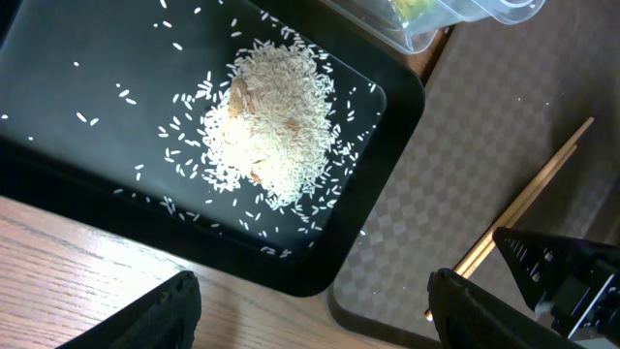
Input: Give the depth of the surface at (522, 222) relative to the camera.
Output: 13.1 in
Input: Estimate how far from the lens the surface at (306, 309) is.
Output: 11.4 in
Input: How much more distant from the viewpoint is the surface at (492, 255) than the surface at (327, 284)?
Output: 3.4 in
